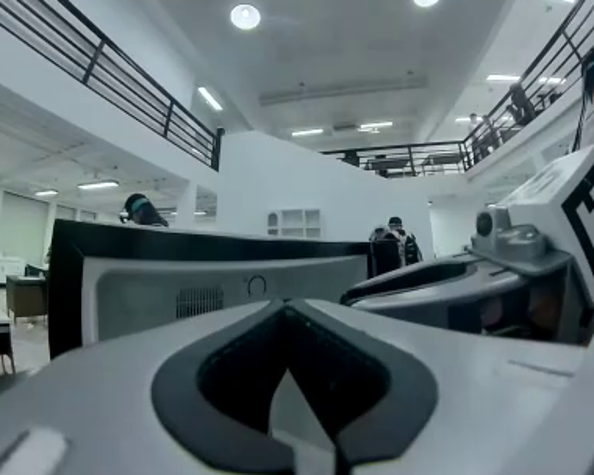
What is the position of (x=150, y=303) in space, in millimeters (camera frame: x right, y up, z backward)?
(-226, -113, -337)

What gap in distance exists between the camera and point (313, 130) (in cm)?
813.0

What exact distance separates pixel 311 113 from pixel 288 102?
988 millimetres

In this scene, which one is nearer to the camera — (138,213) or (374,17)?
(138,213)

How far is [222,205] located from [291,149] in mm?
1804

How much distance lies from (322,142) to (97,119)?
24.911 ft

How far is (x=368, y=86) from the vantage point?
5.729 metres

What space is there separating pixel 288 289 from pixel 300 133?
858.9cm

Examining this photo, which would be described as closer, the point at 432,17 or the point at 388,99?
the point at 432,17

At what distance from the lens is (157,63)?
2.842m

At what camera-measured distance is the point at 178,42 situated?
3160 mm

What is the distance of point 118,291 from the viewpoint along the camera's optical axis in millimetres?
300

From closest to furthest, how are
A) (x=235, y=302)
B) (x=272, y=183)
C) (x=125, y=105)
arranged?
(x=235, y=302)
(x=125, y=105)
(x=272, y=183)

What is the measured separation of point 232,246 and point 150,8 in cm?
480.1

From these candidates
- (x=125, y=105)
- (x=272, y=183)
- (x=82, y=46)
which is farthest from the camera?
(x=272, y=183)

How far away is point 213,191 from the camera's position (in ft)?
14.980

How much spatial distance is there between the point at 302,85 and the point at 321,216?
13.763ft

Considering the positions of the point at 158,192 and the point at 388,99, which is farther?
the point at 388,99

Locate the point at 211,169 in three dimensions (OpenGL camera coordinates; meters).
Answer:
(-1.770, 1.369, -4.523)

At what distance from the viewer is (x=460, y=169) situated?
18.337ft

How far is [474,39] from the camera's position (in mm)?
3553

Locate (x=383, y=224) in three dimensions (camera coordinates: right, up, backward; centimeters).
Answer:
(154.4, 20.4, -409.1)

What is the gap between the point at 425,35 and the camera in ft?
12.341
